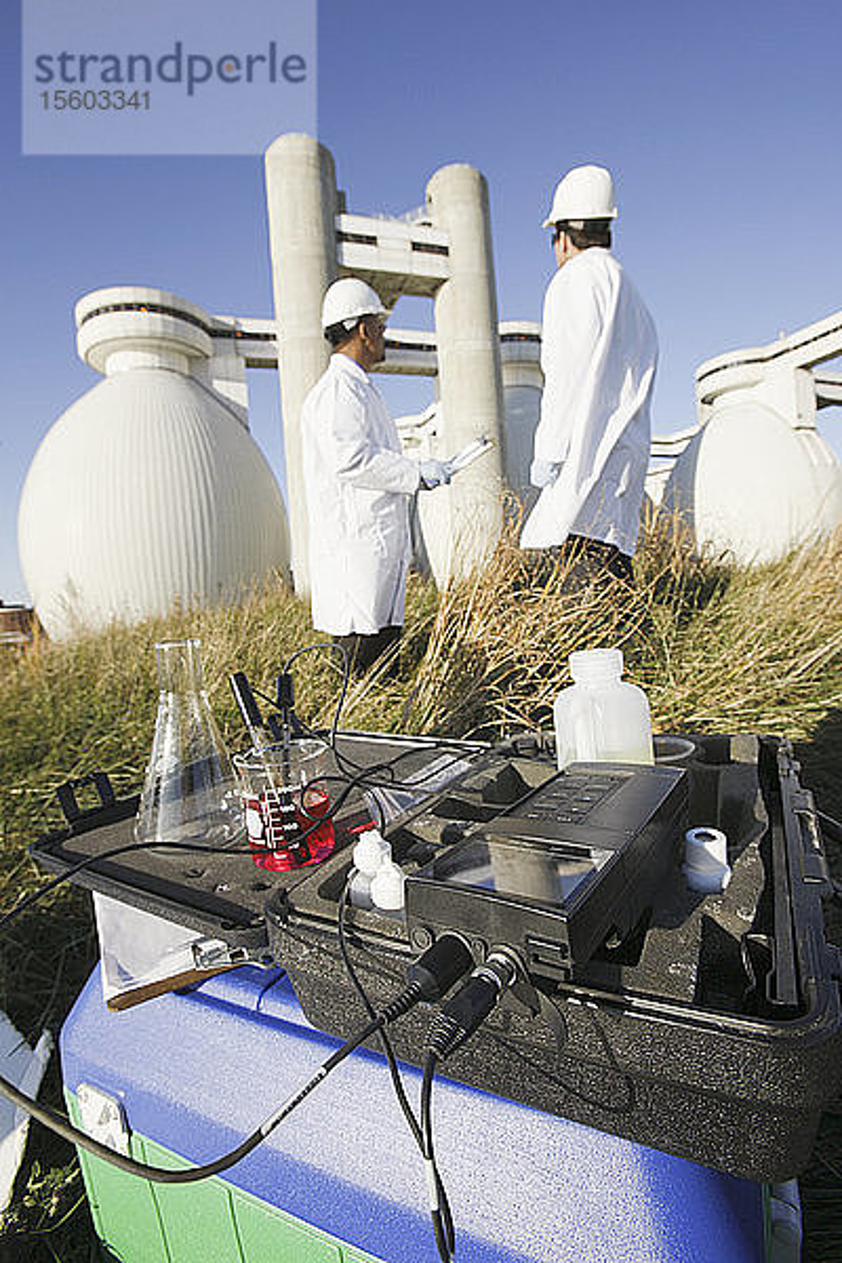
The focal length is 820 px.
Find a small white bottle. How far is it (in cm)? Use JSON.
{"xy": [600, 712], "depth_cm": 67.4}
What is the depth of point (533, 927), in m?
0.424
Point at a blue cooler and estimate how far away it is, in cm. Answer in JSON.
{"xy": [358, 1150], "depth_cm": 53.6}
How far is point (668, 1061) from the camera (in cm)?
42.2
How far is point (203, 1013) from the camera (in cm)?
62.8
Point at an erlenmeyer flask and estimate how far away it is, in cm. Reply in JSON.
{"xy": [186, 760], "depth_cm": 79.5}
